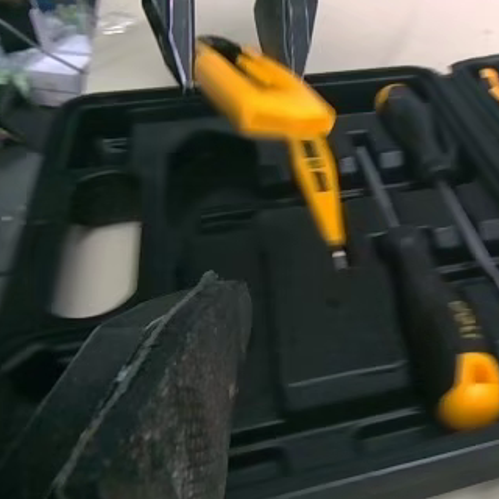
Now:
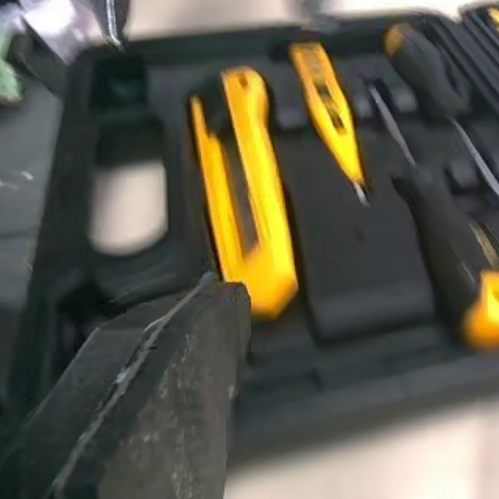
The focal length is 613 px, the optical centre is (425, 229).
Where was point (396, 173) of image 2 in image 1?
[379, 237]
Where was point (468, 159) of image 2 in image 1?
[453, 223]
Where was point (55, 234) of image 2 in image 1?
[18, 298]
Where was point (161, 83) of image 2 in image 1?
[145, 139]
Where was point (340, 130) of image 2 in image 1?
[324, 190]
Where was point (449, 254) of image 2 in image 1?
[426, 326]
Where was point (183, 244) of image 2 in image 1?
hidden
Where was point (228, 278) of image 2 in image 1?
hidden
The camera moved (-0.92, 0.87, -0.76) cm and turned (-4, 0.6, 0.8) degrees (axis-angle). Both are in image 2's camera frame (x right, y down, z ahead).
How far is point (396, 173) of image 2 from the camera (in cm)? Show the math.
Same point in image 1: (379, 237)
Lens distortion: small
Without the rotation = (379, 237) rotated by (4, -0.6, -0.8) degrees = (372, 195)
Parallax in x = 372 - 396 = -24 px
Pixels from centre = 372 - 425 = -53 px
Depth = (focal length · move right - pixels from centre · move ahead) / parallax = (613 · (-0.92) - (-53) · (-0.76)) / (-24) = (-563.96 - 40.28) / (-24) = -604.24 / (-24) = 25.2 cm
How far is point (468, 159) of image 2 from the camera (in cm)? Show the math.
Same point in image 1: (453, 223)
Lens distortion: small
Without the rotation = (453, 223) rotated by (4, -0.6, -0.8) degrees = (446, 180)
Parallax in x = 446 - 468 = -22 px
Pixels from centre = 446 - 425 = 21 px
Depth = (focal length · move right - pixels from centre · move ahead) / parallax = (613 · (-0.92) - 21 · (-0.76)) / (-22) = (-563.96 - (-15.96)) / (-22) = -548 / (-22) = 24.9 cm
